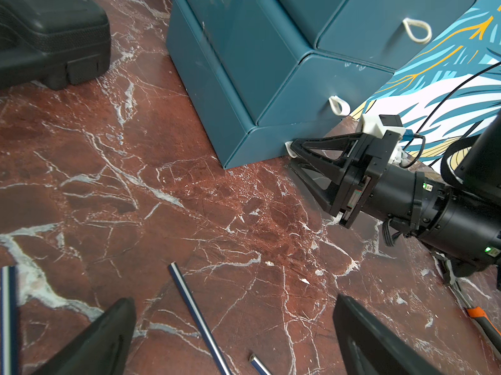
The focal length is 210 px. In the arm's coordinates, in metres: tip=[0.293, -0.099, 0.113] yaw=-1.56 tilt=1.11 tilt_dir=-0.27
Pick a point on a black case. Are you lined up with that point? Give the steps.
Black case: pixel (4, 43)
Going straight down, the gripper lands at: (172, 316)
Gap right in the image ~ -0.176 m
Gap up in the image ~ 0.179 m
Image right, in the arm's axes = (cos(yaw), sin(yaw)) = (cos(-1.56), sin(-1.56)) = (0.011, -1.000)
Image up, in the arm's axes = (-sin(yaw), cos(yaw)) = (1.000, 0.011)
Move = gap right * image right + gap up * image up = -0.176 * (0.011, -1.000) + 0.179 * (1.000, 0.011) = (0.177, 0.178) m
Target = tip + move = (0.293, -0.099) + (0.177, 0.178) = (0.470, 0.079) m
Distance to move = sqrt(0.177**2 + 0.178**2) = 0.251 m
Lined up (within 0.02 m)? 0.251 >= 0.02, so no
